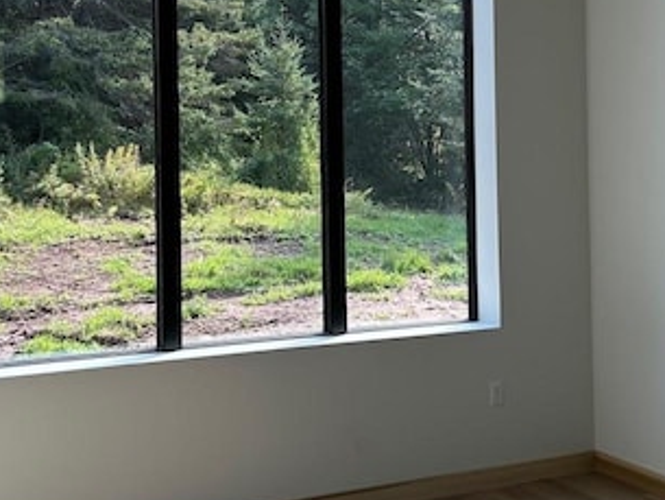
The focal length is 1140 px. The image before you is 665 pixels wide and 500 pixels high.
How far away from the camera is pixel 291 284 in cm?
446

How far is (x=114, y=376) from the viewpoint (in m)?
4.01

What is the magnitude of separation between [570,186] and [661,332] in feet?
2.28

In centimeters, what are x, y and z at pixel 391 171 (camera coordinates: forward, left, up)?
(459, -24, 32)

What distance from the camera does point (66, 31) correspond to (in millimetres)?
4007

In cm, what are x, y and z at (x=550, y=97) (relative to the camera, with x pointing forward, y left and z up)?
(466, -89, 63)

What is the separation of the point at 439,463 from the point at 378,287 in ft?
2.39

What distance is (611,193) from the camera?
4.67 meters

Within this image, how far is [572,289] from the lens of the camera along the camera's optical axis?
4777 millimetres

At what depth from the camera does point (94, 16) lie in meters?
4.05

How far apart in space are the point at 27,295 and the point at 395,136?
1567 millimetres

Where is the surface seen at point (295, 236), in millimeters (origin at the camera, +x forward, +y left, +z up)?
(4458, 145, 53)

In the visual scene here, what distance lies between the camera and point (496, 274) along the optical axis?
464cm

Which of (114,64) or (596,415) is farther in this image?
(596,415)

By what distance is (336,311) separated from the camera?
4503 millimetres

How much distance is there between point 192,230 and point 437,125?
1118 mm

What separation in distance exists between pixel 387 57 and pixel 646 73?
3.34 feet

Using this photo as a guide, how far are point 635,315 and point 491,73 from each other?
3.68 ft

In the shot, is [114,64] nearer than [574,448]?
Yes

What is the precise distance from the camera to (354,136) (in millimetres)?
4527
